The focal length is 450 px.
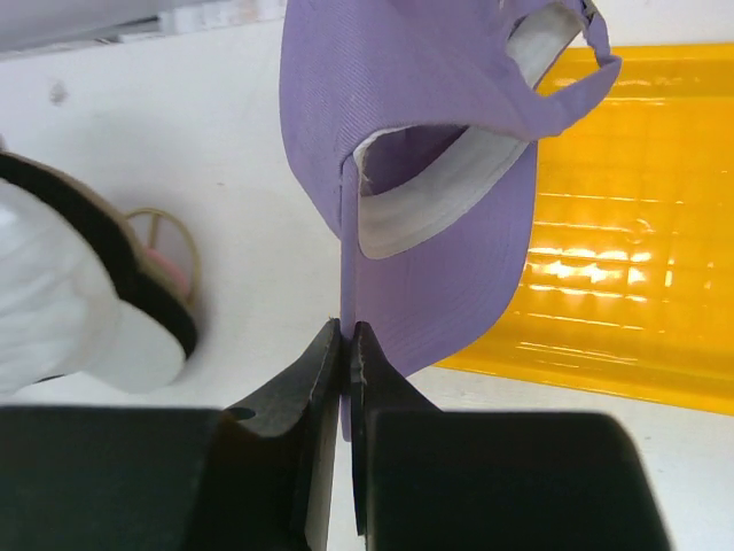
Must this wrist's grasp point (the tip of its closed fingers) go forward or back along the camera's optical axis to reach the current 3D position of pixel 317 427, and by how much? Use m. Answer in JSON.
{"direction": "back", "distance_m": 0.062}

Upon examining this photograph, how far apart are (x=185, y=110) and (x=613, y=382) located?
500 mm

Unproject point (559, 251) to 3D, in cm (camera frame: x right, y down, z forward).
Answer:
(16.5, -2.6, 38.5)

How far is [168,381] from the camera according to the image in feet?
1.571

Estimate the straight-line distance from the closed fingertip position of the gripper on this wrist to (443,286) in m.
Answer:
0.057

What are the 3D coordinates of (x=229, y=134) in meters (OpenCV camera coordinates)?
(-0.148, -0.159, 0.482)

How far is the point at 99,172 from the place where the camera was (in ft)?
1.765

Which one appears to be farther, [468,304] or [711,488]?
[711,488]

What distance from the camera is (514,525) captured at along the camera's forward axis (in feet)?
0.098

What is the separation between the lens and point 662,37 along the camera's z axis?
359 millimetres

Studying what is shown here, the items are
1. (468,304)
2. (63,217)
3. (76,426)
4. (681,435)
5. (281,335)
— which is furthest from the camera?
(281,335)

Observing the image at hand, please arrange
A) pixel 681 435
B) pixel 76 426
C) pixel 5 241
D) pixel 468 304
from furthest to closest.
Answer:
pixel 681 435 → pixel 5 241 → pixel 468 304 → pixel 76 426

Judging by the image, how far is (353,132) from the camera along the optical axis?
0.354 feet

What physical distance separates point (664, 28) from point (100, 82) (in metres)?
0.590

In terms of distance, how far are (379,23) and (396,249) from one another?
7.8 centimetres

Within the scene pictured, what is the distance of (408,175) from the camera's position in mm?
172

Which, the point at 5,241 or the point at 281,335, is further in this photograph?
the point at 281,335

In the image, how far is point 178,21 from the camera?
1.655 ft

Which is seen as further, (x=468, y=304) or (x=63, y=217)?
(x=63, y=217)

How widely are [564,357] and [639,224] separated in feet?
0.412

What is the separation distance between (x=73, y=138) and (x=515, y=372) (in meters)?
0.575

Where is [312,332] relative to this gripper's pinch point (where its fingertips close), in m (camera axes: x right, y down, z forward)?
(-0.050, 0.034, 0.309)

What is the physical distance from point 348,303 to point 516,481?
0.323ft

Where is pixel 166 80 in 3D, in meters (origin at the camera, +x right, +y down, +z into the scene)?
(-0.228, -0.229, 0.506)

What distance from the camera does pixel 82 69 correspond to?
543 millimetres

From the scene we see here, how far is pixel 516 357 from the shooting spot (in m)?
0.385

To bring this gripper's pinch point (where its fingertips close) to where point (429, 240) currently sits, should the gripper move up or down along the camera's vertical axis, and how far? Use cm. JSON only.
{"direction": "up", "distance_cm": 3.3}
